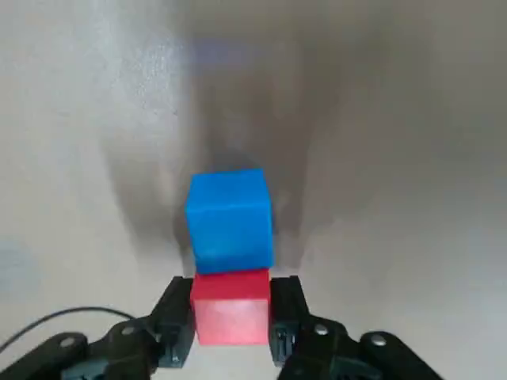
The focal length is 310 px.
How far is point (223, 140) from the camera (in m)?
0.15
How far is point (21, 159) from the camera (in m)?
0.14
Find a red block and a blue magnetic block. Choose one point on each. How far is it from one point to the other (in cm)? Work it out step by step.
Red block: at (230, 301), depth ≈ 11.9 cm
Blue magnetic block: at (227, 209), depth ≈ 12.1 cm
Difference across the image ≈ 3.6 cm
Depth difference = 12.1 − 11.9 = 0.2 cm
Straight-line distance = √(difference across the image² + depth difference²) = √(3.6² + 0.2²) = 3.6 cm
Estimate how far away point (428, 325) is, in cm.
22.0
